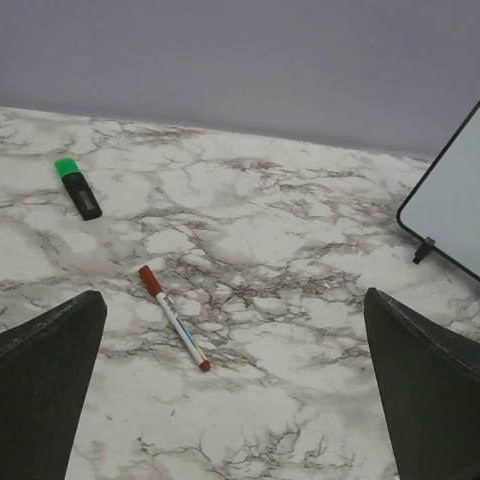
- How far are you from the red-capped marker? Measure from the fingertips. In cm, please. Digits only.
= 31.5
